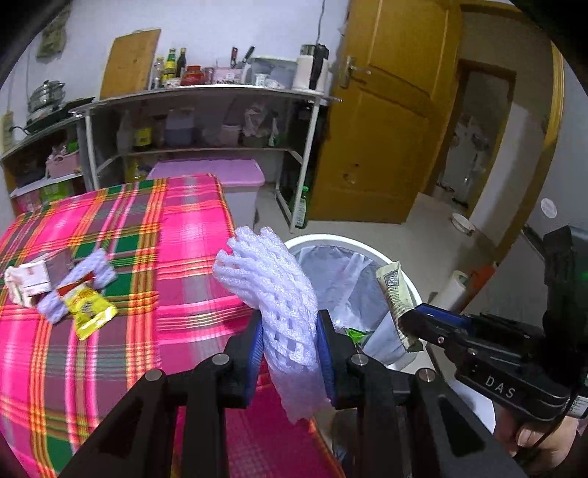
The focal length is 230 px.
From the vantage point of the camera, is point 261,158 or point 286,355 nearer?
point 286,355

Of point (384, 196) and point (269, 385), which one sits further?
point (384, 196)

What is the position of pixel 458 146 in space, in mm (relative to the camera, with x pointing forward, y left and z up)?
(2118, -2217, 1465)

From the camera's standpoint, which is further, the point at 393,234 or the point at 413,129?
the point at 393,234

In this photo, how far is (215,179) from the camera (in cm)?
42.5

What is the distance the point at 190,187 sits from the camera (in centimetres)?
38.6

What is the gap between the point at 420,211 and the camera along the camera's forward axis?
189.6 cm

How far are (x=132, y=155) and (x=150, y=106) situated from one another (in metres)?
0.29

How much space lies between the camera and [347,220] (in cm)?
140.0

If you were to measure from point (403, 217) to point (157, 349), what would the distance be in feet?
5.64

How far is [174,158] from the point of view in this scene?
103.7cm

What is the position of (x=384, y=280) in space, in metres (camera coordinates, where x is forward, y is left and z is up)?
(0.191, -0.083, -0.021)

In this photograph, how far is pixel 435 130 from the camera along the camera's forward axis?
109.1 cm

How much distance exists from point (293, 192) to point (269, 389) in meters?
1.18

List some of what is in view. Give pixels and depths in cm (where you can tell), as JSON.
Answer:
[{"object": "small white carton", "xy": [27, 283]}, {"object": "yellow wooden door", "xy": [382, 128], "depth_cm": 103.9}, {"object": "white foam fruit net", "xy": [272, 287]}, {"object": "yellow sachet", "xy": [88, 313]}, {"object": "plaid tablecloth", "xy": [176, 265], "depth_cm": 23.5}, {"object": "pink-lidded storage box", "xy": [220, 172]}]

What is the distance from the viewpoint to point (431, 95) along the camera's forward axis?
0.91 metres

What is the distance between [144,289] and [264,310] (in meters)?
0.17

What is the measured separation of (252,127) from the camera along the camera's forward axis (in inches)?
40.08
